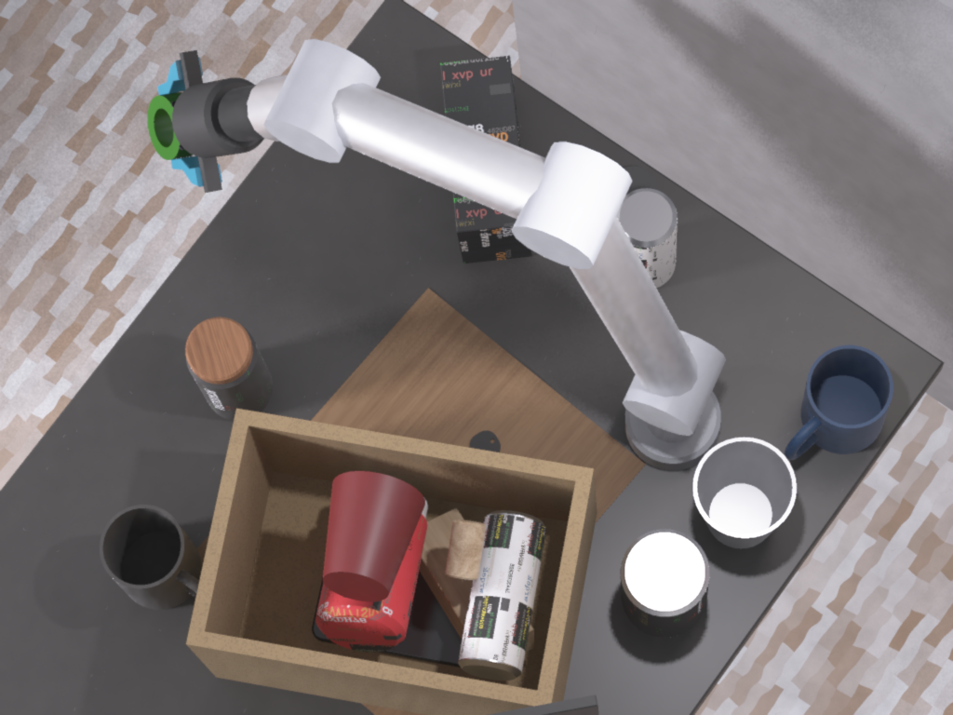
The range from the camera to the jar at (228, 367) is 2.42 meters.
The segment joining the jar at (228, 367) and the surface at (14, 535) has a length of 0.27 meters.
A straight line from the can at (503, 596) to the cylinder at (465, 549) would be 0.05 meters long.
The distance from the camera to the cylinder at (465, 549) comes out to 2.36 meters.
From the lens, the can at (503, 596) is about 2.36 meters away.
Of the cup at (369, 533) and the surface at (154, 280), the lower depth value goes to the cup at (369, 533).
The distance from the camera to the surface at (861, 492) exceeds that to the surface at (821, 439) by 0.79 meters.
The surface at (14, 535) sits 2.54 meters from the camera.
